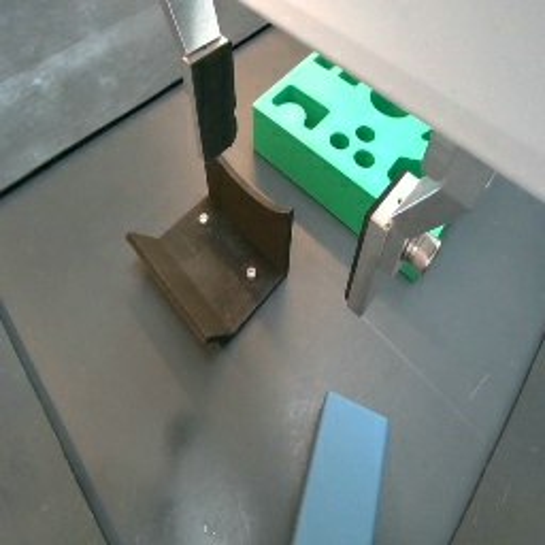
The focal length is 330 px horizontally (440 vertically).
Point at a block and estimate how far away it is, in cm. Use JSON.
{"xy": [339, 503], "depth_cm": 22.5}
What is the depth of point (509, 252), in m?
0.359
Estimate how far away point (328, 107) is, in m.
0.384
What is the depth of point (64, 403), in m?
0.282
